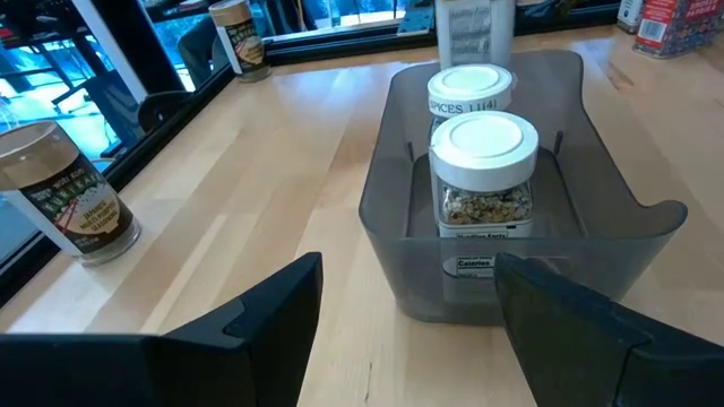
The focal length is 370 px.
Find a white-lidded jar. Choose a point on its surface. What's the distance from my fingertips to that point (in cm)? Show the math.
Where the fingertips would meet: pixel (399, 271), depth ≈ 11.0 cm
White-lidded jar: pixel (483, 143), depth ≈ 15.4 cm
Forward = object depth - fingertip depth = 15.4 - 11.0 = 4.4 cm
Right of the fingertips ≈ 4.0 cm
Down from the fingertips ≈ -4.6 cm
Total distance = sqrt(forward^2 + right^2 + down^2) = sqrt(4.4^2 + 4.0^2 + (-4.6)^2) = 7.5 cm
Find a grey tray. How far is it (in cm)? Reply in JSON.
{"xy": [441, 299], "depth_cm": 19.5}
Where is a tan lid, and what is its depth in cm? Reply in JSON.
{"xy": [39, 150], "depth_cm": 25.5}
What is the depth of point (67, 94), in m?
3.253
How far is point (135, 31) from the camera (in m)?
1.120
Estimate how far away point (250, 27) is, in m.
0.541
